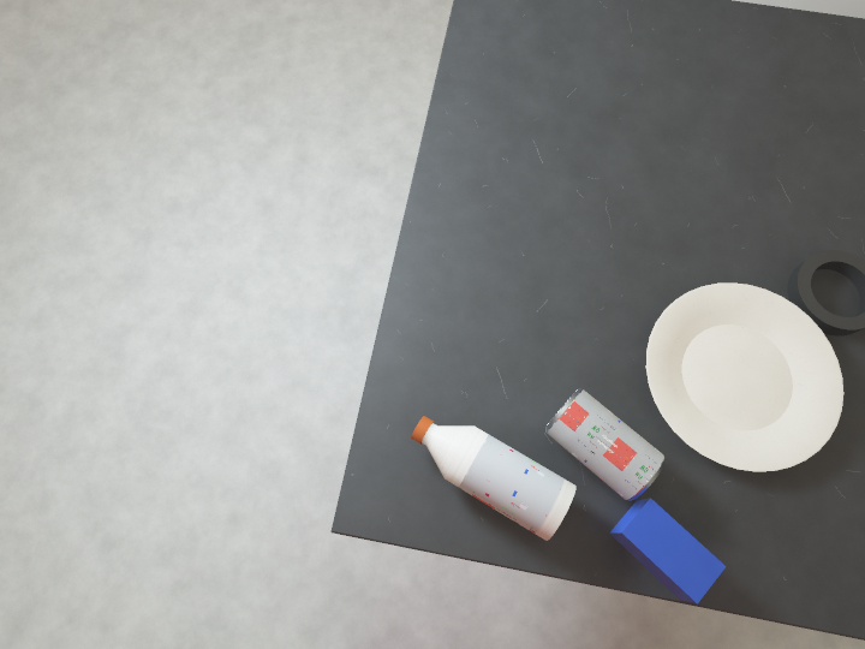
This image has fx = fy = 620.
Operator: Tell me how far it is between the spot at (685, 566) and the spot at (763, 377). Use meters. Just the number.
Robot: 0.261
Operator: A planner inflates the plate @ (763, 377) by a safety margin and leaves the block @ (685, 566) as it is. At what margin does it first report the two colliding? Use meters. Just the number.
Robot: 0.085
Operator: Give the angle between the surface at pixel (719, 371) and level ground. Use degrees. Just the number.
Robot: 0
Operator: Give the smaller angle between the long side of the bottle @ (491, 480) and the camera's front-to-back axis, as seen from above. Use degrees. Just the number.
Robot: 58
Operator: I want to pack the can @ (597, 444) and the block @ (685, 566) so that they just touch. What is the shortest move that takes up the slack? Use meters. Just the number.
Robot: 0.010
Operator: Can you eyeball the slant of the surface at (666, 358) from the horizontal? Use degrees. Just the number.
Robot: 21
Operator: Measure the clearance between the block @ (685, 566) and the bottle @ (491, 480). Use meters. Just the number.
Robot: 0.062
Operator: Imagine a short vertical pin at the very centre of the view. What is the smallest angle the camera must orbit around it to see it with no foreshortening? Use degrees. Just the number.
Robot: 71
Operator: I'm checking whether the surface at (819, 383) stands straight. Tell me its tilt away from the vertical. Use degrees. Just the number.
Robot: 68
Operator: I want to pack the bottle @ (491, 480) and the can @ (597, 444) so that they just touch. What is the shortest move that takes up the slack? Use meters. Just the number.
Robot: 0.026
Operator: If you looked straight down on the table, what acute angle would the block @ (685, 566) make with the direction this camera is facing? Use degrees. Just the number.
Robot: 45
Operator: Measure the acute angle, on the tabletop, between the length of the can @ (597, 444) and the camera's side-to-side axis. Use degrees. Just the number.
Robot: 42
